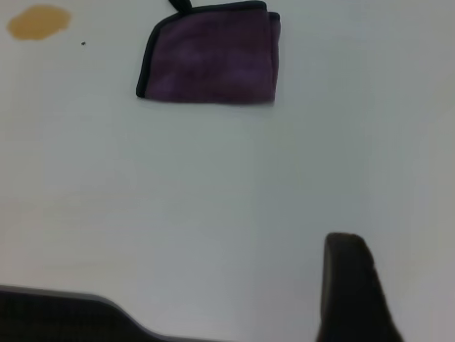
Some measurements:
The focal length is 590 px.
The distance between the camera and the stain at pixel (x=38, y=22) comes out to 61.0 cm.
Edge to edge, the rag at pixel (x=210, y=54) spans 12.9 cm.
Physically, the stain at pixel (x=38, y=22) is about 6.2 cm in length.
